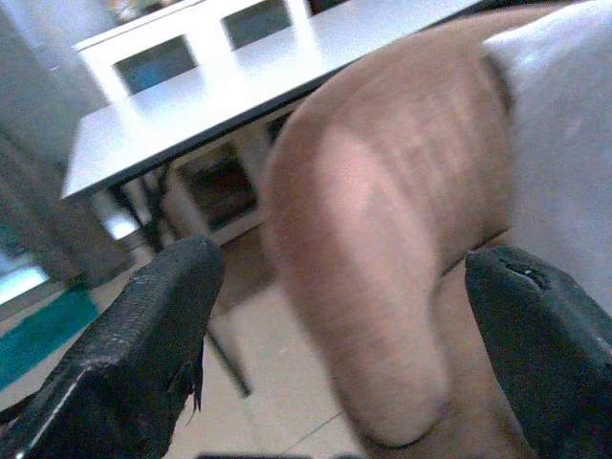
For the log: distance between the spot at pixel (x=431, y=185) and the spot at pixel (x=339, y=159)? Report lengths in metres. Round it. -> 0.17 m
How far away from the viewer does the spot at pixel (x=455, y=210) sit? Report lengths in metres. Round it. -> 0.63 m
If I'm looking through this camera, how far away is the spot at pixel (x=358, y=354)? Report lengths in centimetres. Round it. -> 40 cm
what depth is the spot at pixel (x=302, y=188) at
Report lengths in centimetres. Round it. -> 49 cm
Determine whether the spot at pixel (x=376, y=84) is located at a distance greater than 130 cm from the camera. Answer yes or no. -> no
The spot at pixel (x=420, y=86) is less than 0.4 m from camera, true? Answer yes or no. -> no
